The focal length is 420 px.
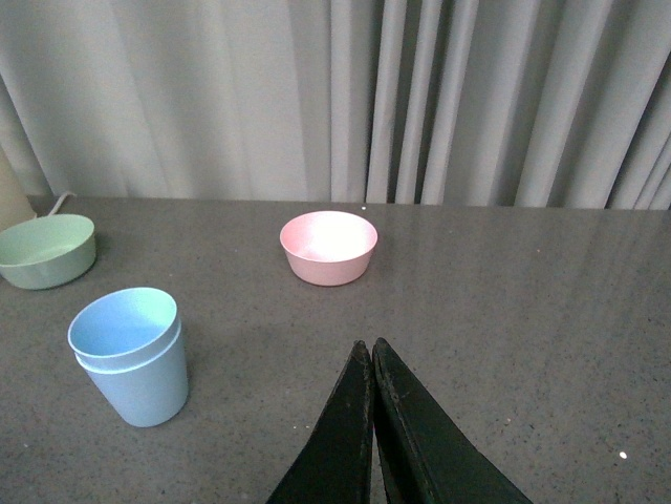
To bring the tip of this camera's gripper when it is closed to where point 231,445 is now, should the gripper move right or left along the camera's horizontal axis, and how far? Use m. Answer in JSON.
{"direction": "left", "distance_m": 0.092}

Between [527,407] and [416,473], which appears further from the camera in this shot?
[527,407]

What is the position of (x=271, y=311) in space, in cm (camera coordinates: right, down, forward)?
(-7.4, 6.1, 47.4)

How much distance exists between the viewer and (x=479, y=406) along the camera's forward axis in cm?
36.3

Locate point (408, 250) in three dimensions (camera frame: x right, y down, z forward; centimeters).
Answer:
(10.2, -0.9, 58.7)

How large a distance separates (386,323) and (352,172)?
297 millimetres

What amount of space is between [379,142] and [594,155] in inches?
13.17

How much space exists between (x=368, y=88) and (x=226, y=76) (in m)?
0.211

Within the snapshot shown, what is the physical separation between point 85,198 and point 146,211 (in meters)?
0.142

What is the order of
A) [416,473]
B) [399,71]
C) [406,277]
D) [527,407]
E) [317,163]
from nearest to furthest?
[416,473] → [527,407] → [406,277] → [399,71] → [317,163]

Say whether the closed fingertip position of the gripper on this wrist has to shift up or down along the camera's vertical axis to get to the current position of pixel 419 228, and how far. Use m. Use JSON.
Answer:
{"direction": "up", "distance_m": 0.067}

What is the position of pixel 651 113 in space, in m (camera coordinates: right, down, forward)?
(0.449, -0.203, 0.588)

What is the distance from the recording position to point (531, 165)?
66.6 cm

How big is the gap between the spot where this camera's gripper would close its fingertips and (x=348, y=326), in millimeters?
356

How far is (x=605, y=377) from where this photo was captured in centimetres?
39.0

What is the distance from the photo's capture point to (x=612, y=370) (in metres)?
0.398

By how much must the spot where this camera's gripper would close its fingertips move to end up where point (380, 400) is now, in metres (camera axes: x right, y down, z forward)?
(0.001, 0.006, -0.017)

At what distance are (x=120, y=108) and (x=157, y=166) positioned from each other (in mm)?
103

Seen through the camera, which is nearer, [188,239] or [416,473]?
[416,473]

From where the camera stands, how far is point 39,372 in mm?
396

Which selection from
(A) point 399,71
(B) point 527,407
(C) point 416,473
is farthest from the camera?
(A) point 399,71

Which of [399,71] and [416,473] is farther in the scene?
[399,71]

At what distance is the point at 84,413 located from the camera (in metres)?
0.357

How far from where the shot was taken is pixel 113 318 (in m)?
0.344

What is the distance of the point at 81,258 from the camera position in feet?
1.723

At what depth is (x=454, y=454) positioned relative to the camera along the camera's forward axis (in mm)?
64

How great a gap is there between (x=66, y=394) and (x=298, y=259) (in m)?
0.262
